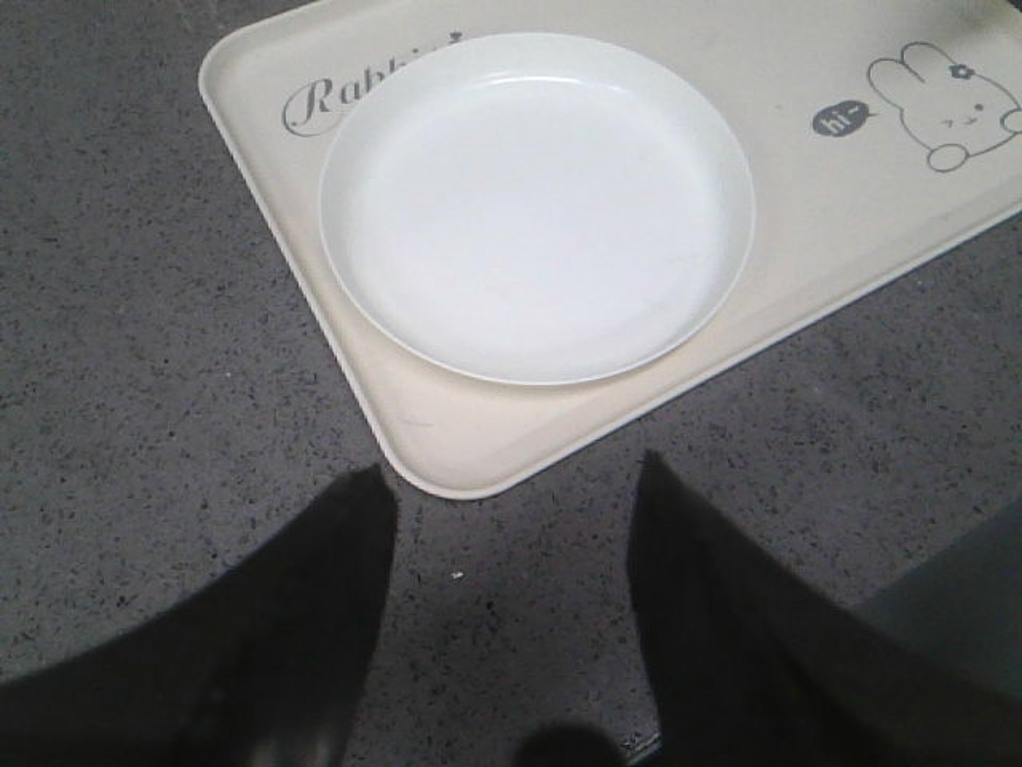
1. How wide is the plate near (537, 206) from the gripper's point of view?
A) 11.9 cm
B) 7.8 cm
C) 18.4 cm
C) 18.4 cm
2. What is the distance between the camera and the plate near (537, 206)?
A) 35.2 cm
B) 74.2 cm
A) 35.2 cm
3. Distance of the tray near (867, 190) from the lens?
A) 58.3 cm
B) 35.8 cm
B) 35.8 cm
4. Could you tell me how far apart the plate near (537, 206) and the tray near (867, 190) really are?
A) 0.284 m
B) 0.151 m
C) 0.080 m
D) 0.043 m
B) 0.151 m
